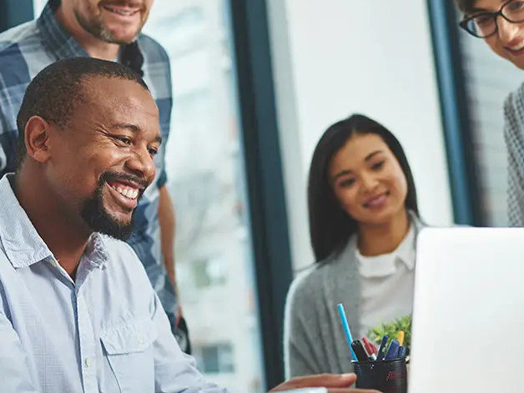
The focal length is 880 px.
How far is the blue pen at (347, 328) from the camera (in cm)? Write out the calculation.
Opposite edges: (339, 303), (355, 360)
Real span across the line of sight ≈ 9.4 cm
Span in the image = √((355 − 339)² + (360 − 303)²) = 59 px
Distance from the camera = focal length × real span ÷ span in the image = 880 × 9.4 ÷ 59 = 140.2 cm
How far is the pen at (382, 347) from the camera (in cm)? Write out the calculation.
Opposite edges: (387, 335), (378, 360)
Real span across the line of sight ≈ 4.1 cm
Span in the image = √((387 − 378)² + (360 − 335)²) = 27 px
Distance from the camera = focal length × real span ÷ span in the image = 880 × 4.1 ÷ 27 = 133.6 cm
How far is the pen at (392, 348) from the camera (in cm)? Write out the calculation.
Opposite edges: (395, 339), (387, 359)
Real span across the line of sight ≈ 3.3 cm
Span in the image = √((395 − 387)² + (359 − 339)²) = 22 px
Distance from the camera = focal length × real span ÷ span in the image = 880 × 3.3 ÷ 22 = 132.0 cm
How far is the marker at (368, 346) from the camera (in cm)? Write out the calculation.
Opposite edges: (362, 336), (376, 358)
Real span across the line of sight ≈ 4.1 cm
Span in the image = √((376 − 362)² + (358 − 336)²) = 26 px
Distance from the camera = focal length × real span ÷ span in the image = 880 × 4.1 ÷ 26 = 138.8 cm
